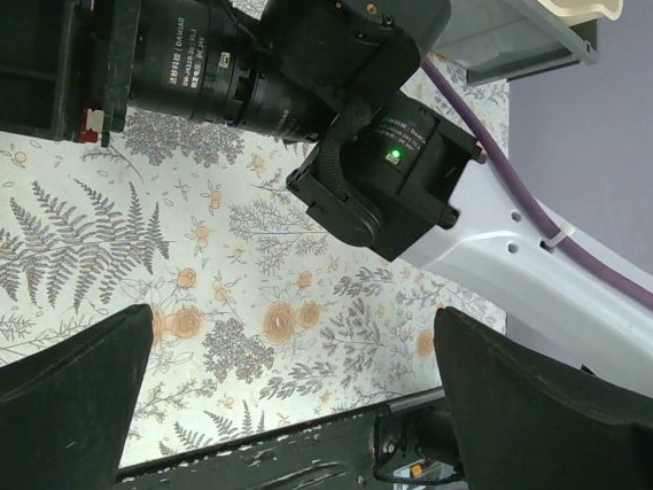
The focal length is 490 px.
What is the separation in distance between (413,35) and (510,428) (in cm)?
15.7

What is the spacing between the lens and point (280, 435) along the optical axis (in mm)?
507

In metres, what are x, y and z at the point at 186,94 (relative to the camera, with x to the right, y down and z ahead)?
(-0.066, -0.071, 0.230)

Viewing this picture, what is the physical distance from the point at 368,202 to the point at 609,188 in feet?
2.29

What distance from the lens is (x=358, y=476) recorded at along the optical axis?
1.909 feet

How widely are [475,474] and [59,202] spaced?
0.35 metres

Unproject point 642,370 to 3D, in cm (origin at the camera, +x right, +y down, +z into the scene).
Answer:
(17.4, 6.9, 27.8)

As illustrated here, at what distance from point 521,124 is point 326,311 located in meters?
0.58

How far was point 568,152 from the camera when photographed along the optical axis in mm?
854

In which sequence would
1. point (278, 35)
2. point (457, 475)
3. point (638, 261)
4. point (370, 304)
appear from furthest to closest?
1. point (638, 261)
2. point (457, 475)
3. point (370, 304)
4. point (278, 35)

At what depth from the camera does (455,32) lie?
617 mm

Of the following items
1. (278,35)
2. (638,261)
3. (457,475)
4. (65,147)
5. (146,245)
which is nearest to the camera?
(278,35)

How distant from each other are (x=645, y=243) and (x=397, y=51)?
0.73 m

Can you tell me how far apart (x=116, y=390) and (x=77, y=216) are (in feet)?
0.96

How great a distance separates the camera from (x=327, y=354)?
55.4cm

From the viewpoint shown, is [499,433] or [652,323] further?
[652,323]

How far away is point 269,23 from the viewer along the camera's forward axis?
222 mm

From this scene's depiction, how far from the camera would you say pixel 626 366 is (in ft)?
0.93

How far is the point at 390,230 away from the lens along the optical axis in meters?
0.28

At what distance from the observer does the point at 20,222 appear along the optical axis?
34.0cm

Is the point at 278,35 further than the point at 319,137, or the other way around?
the point at 319,137

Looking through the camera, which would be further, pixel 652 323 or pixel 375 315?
pixel 375 315

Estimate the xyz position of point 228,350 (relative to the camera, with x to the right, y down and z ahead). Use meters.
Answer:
(-0.093, 0.100, 0.463)
